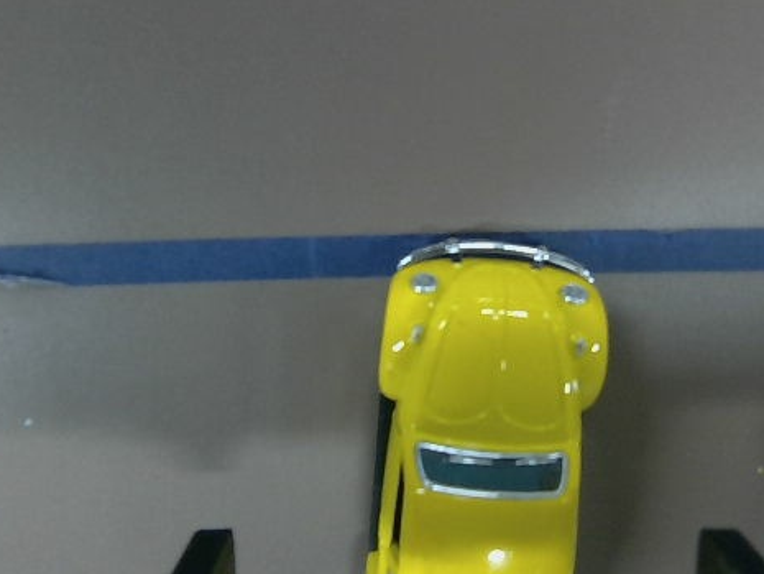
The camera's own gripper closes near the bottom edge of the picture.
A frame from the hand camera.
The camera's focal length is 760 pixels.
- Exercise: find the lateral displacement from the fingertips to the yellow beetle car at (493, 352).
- 6 millimetres right.
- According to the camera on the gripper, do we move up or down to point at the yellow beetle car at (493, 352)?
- Up.
